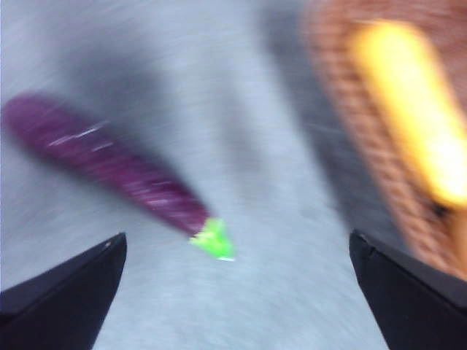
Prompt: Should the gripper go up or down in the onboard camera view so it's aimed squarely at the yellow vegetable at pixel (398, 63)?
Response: up

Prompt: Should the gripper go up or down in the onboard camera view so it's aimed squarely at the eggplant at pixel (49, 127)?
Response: up

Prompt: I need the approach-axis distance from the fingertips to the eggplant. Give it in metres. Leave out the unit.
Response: 0.083

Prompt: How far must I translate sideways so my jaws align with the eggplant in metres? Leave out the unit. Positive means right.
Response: -0.114

